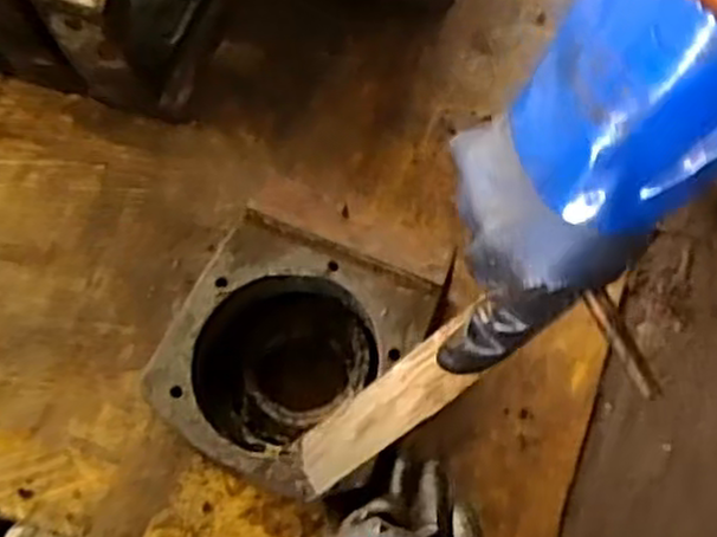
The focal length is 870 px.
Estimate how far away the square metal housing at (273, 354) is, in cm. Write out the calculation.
Endpoints: (350, 247), (215, 463)
True span: about 17.5 cm
Apparent span = sqrt((350 - 215)^2 + (463 - 247)^2) = 255 px
Distance from the camera = focal length * true span / apparent span = 870 * 17.5 / 255 = 59.7 cm
